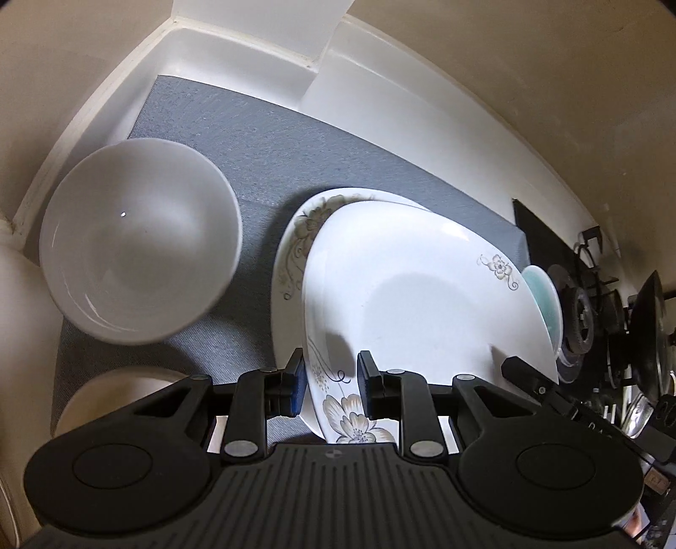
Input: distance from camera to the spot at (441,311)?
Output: I'd estimate 214 mm.
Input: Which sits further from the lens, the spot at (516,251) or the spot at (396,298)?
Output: The spot at (516,251) is the more distant one.
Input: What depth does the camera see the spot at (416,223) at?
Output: Estimated at 219 mm.
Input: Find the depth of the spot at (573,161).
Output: It's 425 mm away.
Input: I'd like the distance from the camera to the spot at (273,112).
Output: The depth is 249 mm.
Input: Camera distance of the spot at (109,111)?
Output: It's 164 mm away.
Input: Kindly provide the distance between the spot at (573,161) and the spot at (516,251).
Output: Just about 254 mm.
